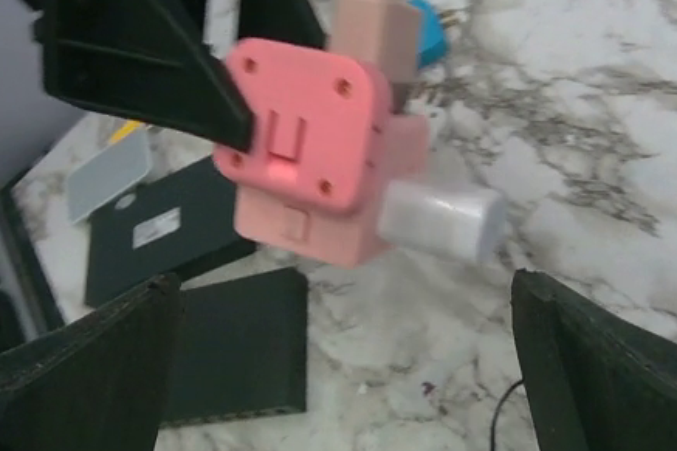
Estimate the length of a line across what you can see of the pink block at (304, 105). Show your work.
Actual size ≈ 5.5 cm
Edge pixels: (286, 200), (315, 49)
Apparent size = sqrt((315 - 286)^2 + (200 - 49)^2) = 154 px
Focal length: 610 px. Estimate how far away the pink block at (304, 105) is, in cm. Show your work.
Distance = focal length * actual size / apparent size = 610 * 5.5 / 154 = 21.8 cm
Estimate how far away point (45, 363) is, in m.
0.090
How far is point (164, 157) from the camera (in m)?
0.595
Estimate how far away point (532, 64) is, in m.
0.470
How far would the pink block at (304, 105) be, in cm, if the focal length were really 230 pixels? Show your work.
Distance = focal length * actual size / apparent size = 230 * 5.5 / 154 = 8.2 cm
